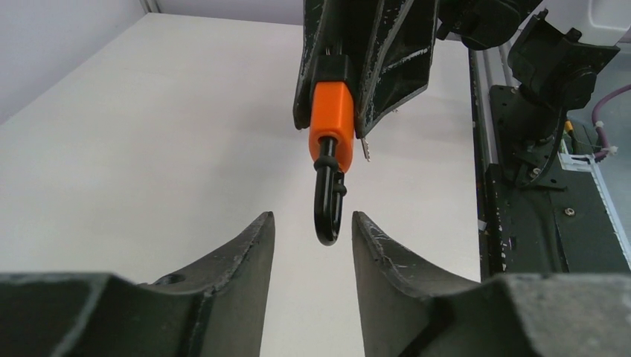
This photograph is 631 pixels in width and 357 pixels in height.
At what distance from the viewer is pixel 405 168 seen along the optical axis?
413 mm

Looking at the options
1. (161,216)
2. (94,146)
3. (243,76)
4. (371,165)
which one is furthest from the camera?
(243,76)

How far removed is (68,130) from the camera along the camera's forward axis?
0.48m

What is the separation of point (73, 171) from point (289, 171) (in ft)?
0.96

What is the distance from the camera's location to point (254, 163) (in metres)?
0.42

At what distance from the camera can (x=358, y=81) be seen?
0.512 ft

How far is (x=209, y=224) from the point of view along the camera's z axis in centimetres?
36.7

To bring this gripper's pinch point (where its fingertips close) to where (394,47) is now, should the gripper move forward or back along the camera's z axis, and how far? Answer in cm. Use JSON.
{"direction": "forward", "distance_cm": 2.9}

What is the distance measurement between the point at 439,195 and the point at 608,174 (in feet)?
0.70

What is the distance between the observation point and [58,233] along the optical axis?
1.196ft

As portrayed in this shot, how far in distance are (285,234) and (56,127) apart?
0.41 meters

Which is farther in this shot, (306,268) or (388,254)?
(306,268)

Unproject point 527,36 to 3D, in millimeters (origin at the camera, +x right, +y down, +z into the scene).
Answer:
(230, -156, 347)

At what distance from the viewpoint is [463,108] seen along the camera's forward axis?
0.48 metres

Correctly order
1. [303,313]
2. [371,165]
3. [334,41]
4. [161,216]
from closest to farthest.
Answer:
1. [334,41]
2. [303,313]
3. [161,216]
4. [371,165]

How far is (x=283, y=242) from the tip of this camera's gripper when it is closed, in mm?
211

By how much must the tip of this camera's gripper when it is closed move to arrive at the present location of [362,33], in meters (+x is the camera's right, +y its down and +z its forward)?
(0.028, -0.101, 0.031)

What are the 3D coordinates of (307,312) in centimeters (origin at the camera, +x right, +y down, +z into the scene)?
(-0.9, 12.6, 30.2)

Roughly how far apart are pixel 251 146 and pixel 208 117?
0.10 meters

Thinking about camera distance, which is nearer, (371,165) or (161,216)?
(161,216)

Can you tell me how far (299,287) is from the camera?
1.044 feet

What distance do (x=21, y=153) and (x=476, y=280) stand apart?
2.001ft

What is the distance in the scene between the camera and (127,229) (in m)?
0.37

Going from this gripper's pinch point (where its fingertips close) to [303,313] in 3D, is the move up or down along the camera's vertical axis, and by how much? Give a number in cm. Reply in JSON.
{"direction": "down", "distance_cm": 10.9}

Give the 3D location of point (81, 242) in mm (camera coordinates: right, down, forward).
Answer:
(-266, 72, 356)

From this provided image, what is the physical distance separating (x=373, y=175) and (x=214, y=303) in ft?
1.15

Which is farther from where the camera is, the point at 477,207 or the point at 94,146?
the point at 94,146
